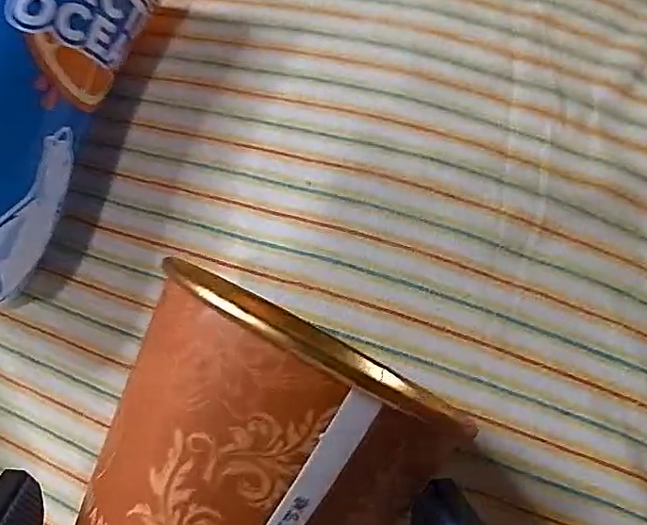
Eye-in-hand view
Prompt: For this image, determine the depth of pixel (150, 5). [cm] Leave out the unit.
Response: 16

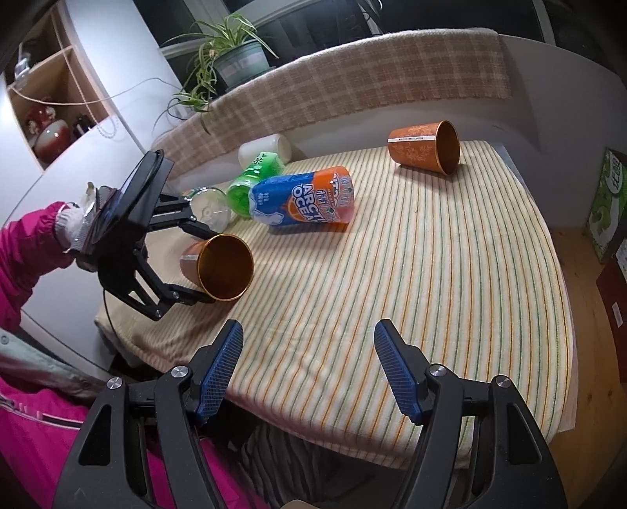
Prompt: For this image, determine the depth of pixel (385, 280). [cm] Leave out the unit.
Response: 20

